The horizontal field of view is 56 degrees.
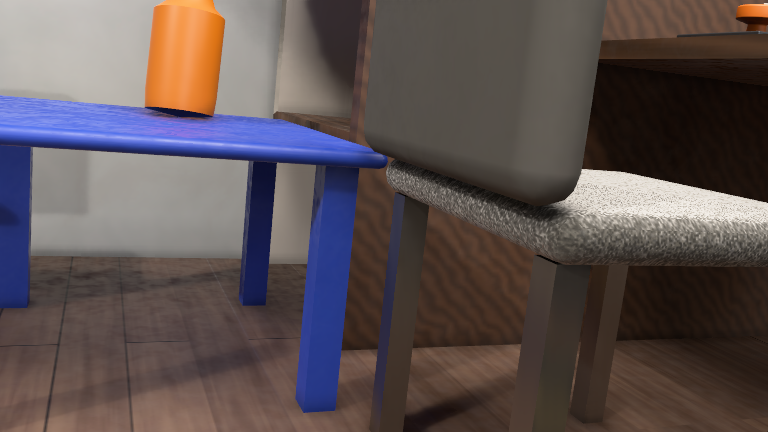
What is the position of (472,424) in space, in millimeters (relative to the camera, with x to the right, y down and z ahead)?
(162, 382, 1319)

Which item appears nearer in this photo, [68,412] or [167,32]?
[68,412]

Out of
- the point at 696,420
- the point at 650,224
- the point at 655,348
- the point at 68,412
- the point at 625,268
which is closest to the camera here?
the point at 650,224

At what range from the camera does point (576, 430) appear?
134.0cm

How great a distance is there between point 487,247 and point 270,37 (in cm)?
101.5

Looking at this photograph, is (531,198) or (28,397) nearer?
(531,198)

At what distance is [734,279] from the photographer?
200.9 centimetres

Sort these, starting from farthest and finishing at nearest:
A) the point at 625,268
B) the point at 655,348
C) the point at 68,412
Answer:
1. the point at 655,348
2. the point at 625,268
3. the point at 68,412

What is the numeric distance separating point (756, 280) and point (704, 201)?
124.9 cm

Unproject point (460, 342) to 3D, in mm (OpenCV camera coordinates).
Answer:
(183, 303, 1727)

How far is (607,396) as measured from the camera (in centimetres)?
151.8

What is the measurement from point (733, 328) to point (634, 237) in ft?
4.94

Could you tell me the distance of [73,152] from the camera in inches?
82.56

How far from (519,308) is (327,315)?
0.66 m

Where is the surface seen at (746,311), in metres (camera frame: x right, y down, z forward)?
(1.031, 0.272, 2.050)

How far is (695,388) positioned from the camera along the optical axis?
1618 mm

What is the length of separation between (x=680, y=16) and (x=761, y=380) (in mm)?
899

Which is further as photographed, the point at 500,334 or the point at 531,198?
the point at 500,334

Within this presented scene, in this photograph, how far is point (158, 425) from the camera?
1192 mm

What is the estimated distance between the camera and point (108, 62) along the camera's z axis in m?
2.08

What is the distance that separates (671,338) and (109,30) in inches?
70.80

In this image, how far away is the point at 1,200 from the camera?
161.2cm

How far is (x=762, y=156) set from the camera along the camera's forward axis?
6.415ft
